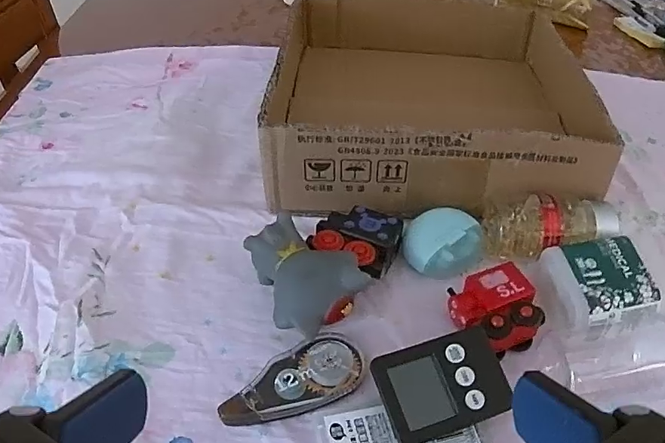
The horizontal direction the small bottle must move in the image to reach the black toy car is left.
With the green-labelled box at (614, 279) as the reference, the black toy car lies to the left in the picture.
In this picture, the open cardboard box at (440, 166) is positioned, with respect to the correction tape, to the right.
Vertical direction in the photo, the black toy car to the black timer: down.
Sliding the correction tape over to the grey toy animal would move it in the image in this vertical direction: up.
